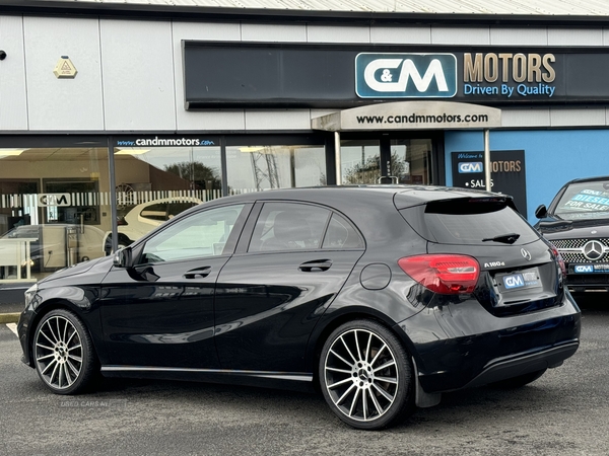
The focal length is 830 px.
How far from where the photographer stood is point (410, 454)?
4598 mm

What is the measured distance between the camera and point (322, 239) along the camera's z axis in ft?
17.9

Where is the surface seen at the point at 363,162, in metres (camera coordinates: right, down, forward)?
(1.08, -1.19, 15.17)

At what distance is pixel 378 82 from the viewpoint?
1486 cm

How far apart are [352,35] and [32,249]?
664 cm

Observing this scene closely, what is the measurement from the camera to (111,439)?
511 cm

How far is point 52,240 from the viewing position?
13922 mm

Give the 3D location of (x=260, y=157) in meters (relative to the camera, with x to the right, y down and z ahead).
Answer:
(-0.78, -1.24, 14.65)

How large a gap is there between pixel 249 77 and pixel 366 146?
252cm

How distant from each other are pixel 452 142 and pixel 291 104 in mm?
3170

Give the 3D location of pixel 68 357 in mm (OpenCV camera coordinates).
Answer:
(-1813, 994, 6410)

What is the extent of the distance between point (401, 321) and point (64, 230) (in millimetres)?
10110

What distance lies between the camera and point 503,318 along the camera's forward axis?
505 centimetres

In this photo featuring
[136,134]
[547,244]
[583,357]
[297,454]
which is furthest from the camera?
[136,134]

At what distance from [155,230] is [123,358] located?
97 cm

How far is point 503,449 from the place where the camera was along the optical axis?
4.64 meters

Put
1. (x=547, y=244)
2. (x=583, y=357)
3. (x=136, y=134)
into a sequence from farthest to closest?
(x=136, y=134) → (x=583, y=357) → (x=547, y=244)

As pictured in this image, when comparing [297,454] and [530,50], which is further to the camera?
[530,50]

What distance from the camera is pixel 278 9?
47.0ft

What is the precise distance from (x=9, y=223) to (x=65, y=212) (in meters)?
0.90

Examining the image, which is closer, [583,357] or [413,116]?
[583,357]

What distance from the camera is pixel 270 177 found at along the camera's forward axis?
1466 centimetres

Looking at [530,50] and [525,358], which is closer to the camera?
[525,358]
